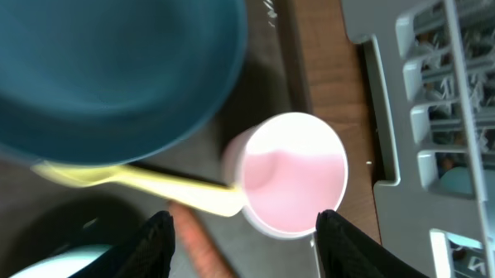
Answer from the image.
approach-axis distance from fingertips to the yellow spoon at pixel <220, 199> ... 10.8 cm
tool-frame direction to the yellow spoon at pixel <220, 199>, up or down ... down
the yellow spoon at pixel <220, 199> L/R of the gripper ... left
